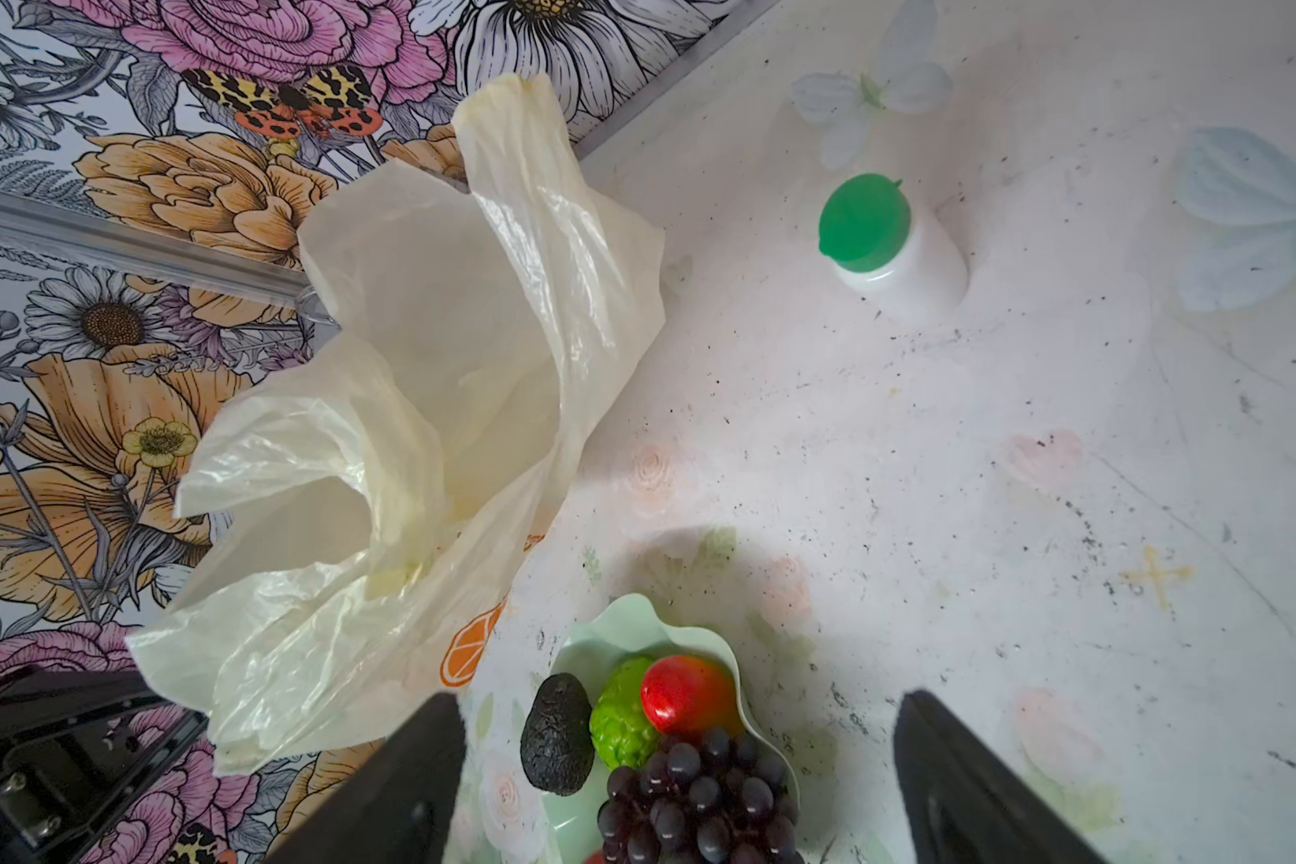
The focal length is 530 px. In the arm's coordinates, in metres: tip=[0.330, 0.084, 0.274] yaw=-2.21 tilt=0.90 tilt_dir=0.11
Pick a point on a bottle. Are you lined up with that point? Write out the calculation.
Bottle: at (895, 258)
Spot straight below the gripper: (983, 569)
Error right in the picture ~ -0.008 m
Error up in the picture ~ 0.142 m
Picture right, in the arm's axes = (cos(yaw), sin(yaw)) = (cos(-2.21), sin(-2.21)) = (-0.597, -0.803)
Picture up, in the arm's axes = (-sin(yaw), cos(yaw)) = (0.803, -0.597)
Move = error right * picture right + error up * picture up = -0.008 * (-0.597, -0.803) + 0.142 * (0.803, -0.597) = (0.119, -0.078) m
Goal = tip + move = (0.330, 0.084) + (0.119, -0.078) = (0.449, 0.006) m
Distance to move = sqrt(0.119**2 + (-0.078)**2) = 0.142 m
Lined up (within 0.02 m)? 0.142 >= 0.02, so no
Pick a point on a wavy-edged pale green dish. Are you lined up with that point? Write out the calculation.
Wavy-edged pale green dish: at (627, 629)
Spot straight below the gripper: (983, 569)
Error right in the picture ~ -0.234 m
Error up in the picture ~ -0.053 m
Picture right, in the arm's axes = (cos(yaw), sin(yaw)) = (cos(-2.21), sin(-2.21)) = (-0.597, -0.803)
Picture up, in the arm's axes = (-sin(yaw), cos(yaw)) = (0.803, -0.597)
Move = error right * picture right + error up * picture up = -0.234 * (-0.597, -0.803) + (-0.053) * (0.803, -0.597) = (0.097, 0.220) m
Goal = tip + move = (0.330, 0.084) + (0.097, 0.220) = (0.427, 0.304) m
Distance to move = sqrt(0.097**2 + 0.220**2) = 0.240 m
Lined up (within 0.02 m)? 0.240 >= 0.02, so no
